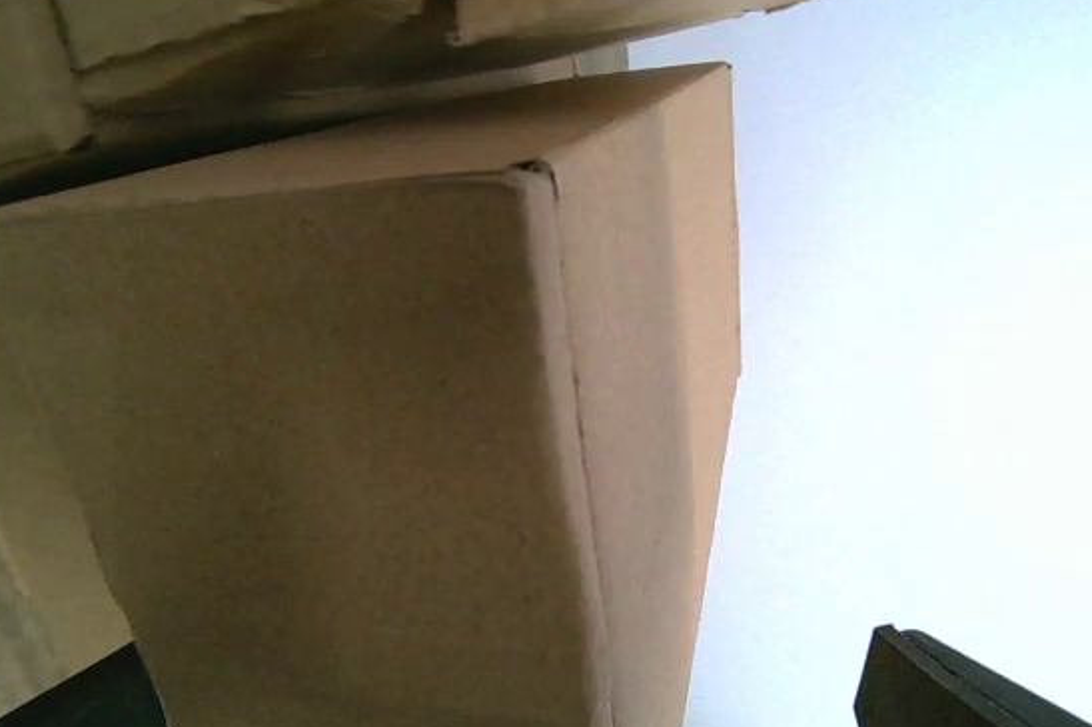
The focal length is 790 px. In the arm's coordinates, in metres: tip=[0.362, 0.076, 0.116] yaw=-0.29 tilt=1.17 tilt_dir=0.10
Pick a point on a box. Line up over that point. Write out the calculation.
Box: at (382, 386)
Where the gripper would land: (53, 585)
Error right in the image ≈ -0.033 m, ignoring height (the point only appears right of the landing spot because of the viewpoint)
Error up in the image ≈ 0.038 m
Image right, in the arm's axes = (cos(yaw), sin(yaw)) = (cos(-0.29), sin(-0.29)) = (0.958, -0.286)
Image up, in the arm's axes = (-sin(yaw), cos(yaw)) = (0.286, 0.958)
Move = error right × image right + error up × image up = -0.033 × (0.958, -0.286) + 0.038 × (0.286, 0.958) = (-0.021, 0.046) m
Goal = tip + move = (0.362, 0.076) + (-0.021, 0.046) = (0.341, 0.122) m
Length of the move = √((-0.021)² + 0.046²) = 0.051 m
Lined up already (within 0.02 m)? 0.051 ≥ 0.02, so no
